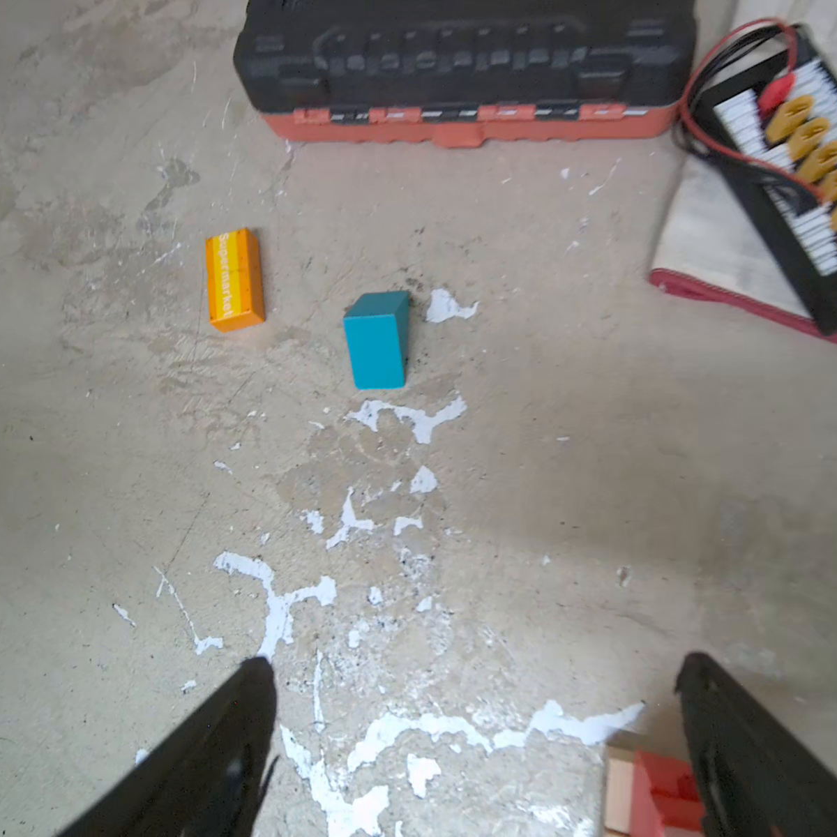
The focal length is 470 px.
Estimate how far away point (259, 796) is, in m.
0.093
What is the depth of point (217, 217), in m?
0.321
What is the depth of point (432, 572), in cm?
24.3
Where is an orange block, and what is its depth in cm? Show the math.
Location: (231, 251)
Endpoints: (230, 232), (238, 328)
Apparent size = sqrt((238 - 230)^2 + (328 - 232)^2) = 96 px
Real size: about 6.0 cm
Depth = focal length * real size / apparent size = 470 * 6.0 / 96 = 29.4 cm
